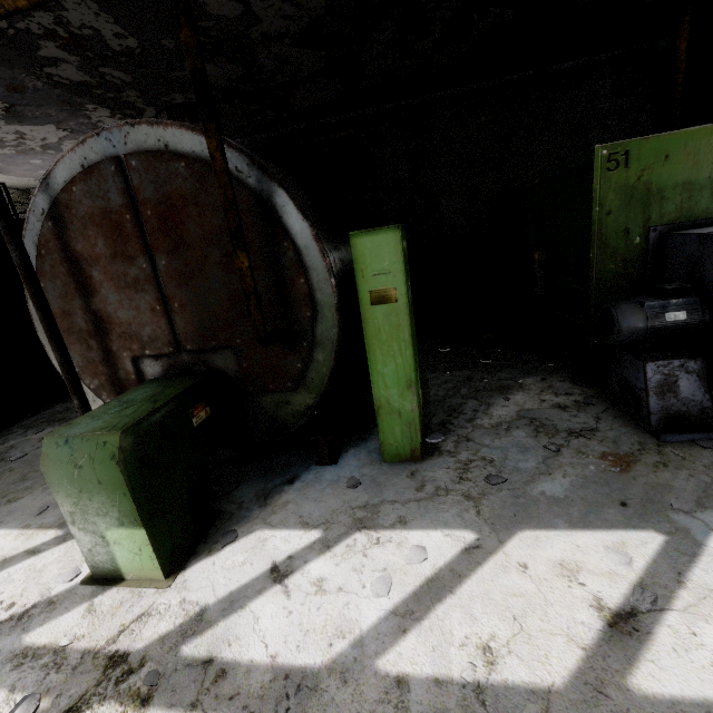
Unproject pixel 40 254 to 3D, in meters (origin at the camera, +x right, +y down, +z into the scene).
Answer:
(-3.35, -1.08, 3.78)

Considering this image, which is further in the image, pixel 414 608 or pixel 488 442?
pixel 488 442

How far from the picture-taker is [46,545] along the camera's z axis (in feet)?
11.6

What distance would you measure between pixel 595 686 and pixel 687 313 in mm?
3459

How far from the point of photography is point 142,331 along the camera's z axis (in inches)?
153

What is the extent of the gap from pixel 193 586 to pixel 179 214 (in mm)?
3251

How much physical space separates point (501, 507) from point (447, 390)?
2.55m

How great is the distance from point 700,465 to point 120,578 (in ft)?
16.9

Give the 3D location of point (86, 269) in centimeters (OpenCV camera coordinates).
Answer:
(-284, -92, 375)

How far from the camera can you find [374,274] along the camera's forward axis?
3.36 meters

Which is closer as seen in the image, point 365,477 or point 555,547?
point 555,547

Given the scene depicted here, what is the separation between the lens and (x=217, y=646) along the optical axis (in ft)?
7.68

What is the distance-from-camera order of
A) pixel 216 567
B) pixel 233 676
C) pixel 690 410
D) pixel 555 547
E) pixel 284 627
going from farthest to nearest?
1. pixel 690 410
2. pixel 216 567
3. pixel 555 547
4. pixel 284 627
5. pixel 233 676

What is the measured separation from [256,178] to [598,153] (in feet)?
12.4

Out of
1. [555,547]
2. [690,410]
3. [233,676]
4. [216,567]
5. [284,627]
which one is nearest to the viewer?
[233,676]

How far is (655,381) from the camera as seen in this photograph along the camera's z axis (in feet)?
12.2

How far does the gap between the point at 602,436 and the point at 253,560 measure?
3.72 meters

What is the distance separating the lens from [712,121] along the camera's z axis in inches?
423

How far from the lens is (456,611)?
7.63 ft

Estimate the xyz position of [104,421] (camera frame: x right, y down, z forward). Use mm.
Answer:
(-2021, 522, 2855)

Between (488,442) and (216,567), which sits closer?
(216,567)

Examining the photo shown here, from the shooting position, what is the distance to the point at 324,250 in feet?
11.0

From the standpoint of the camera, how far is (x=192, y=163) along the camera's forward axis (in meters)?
3.23
